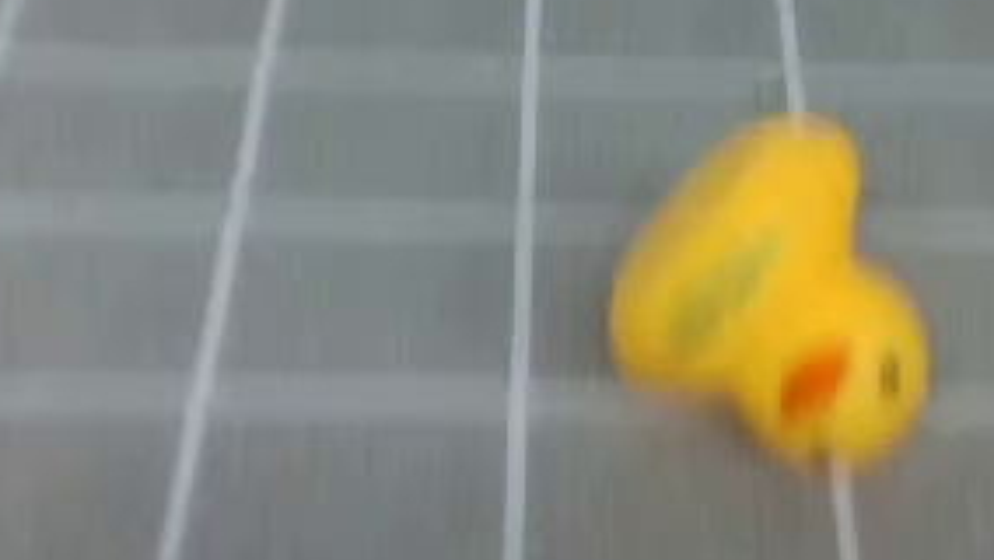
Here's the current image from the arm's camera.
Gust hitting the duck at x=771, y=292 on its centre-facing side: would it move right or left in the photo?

right

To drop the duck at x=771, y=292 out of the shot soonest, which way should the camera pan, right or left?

left

